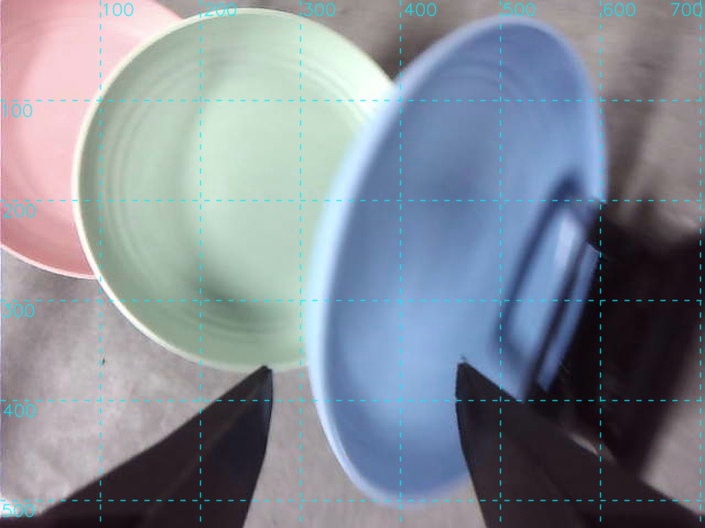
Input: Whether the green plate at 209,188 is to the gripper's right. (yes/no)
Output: No.
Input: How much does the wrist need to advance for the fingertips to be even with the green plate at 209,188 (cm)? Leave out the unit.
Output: 18.8
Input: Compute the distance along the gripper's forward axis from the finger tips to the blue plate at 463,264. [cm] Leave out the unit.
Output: 11.8
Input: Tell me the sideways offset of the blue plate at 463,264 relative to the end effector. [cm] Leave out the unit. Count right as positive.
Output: 4.8
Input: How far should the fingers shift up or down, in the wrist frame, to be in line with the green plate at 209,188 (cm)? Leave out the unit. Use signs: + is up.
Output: 0.6
